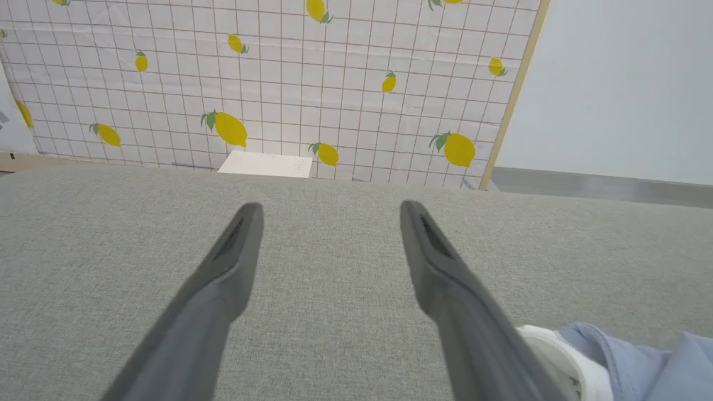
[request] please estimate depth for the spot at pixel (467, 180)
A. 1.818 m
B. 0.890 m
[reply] B
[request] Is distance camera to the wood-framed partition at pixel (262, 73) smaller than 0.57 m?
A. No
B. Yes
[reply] A
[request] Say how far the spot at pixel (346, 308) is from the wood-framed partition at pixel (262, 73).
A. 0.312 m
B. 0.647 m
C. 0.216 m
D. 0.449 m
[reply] B
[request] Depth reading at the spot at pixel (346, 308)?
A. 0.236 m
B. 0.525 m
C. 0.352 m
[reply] A
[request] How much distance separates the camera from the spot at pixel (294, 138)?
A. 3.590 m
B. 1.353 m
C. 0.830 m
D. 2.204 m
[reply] C
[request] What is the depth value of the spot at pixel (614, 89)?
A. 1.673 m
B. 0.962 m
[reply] B
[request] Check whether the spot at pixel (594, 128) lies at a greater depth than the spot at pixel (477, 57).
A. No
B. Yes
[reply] B
